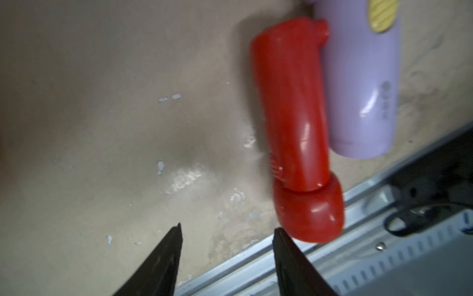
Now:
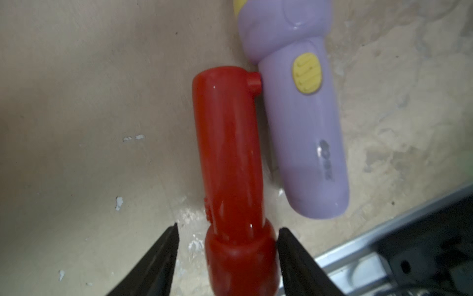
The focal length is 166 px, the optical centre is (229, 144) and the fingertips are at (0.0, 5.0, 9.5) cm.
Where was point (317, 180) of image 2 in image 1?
[373, 121]
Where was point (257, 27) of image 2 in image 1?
out of view
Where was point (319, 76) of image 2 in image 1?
[394, 9]
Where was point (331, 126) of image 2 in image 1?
[396, 66]
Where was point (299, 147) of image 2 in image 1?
[362, 91]
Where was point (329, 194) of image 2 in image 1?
[380, 134]
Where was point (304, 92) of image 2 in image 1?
[377, 30]
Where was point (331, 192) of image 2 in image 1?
[383, 131]
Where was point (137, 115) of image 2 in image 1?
[172, 72]
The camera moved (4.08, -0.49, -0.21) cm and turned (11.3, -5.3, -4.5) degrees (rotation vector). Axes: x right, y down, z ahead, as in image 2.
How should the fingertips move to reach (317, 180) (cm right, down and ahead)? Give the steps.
Same point in image 1: (373, 121)
Lens distortion: small
Corrected for the turn = (373, 121) rotated by (-11.3, 5.3, 4.5) degrees = (402, 166)
Parallax in x = 402 - 317 = 85 px
Pixels from centre = 402 - 229 = 173 px
Depth = (focal length · move right - pixels from centre · move ahead) / parallax = (166 · 4.08 - 173 · (-0.21)) / 85 = (677.28 - (-36.33)) / 85 = 713.61 / 85 = 8.4 cm
Right of the camera = (x - centre x) · depth / focal length = (317 - 229) · 8.4 / 166 = 4.5 cm
Down from the camera = (y - centre y) · depth / focal length = (180 - 144) · 8.4 / 166 = 1.8 cm
From the fingertips = (right, down, depth) - fingertips = (4.5, 1.8, 8.4) - (0.0, 5.0, 9.5) = (4.5, -3.2, -1.1) cm
Between the fingers? no
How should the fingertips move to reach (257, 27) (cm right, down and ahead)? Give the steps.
Same point in image 1: out of view, so can't triangulate
Depth ≈ 8.2 cm
Right of the camera ≈ 1.4 cm
Down from the camera ≈ -5.4 cm
From the fingertips = (right, down, depth) - fingertips = (1.4, -5.4, 8.2) - (0.0, 5.0, 9.5) = (1.4, -10.4, -1.3) cm
Between the fingers? no
